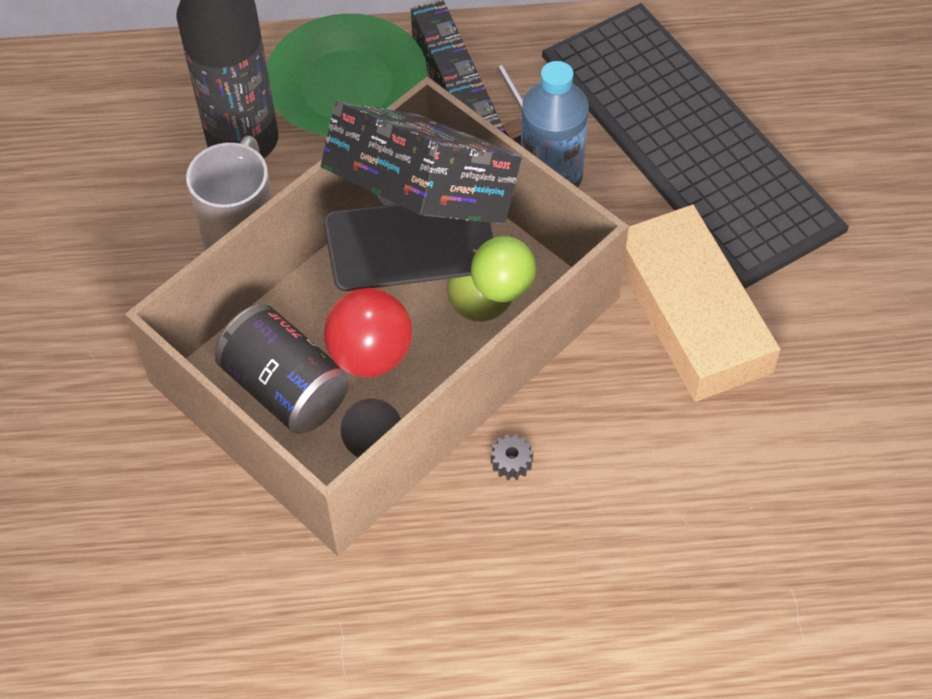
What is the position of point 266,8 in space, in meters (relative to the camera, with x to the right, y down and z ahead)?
(-0.260, -0.443, 2.051)

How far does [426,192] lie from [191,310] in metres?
0.269

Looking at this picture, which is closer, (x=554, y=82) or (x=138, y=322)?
(x=138, y=322)

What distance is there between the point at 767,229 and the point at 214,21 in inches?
22.53

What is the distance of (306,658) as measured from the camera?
1353 millimetres

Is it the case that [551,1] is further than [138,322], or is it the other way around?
[551,1]

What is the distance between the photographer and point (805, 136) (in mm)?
1644

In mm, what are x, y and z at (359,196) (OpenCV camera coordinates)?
(-106, -152, 1566)

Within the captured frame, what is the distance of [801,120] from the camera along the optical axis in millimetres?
1655

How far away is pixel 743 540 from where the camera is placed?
1.406 m

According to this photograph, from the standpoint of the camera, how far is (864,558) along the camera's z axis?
139.5cm

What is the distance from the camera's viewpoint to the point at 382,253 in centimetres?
144.3

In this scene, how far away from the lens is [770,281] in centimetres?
155.0

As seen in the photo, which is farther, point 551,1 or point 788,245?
point 551,1

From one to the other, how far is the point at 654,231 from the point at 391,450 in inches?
14.49

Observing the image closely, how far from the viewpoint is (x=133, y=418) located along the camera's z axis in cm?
147.8

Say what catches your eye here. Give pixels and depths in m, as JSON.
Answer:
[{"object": "plate", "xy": [342, 67], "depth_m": 1.695}, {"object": "can", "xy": [281, 368], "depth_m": 1.416}]

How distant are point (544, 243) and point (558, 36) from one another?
0.284 meters
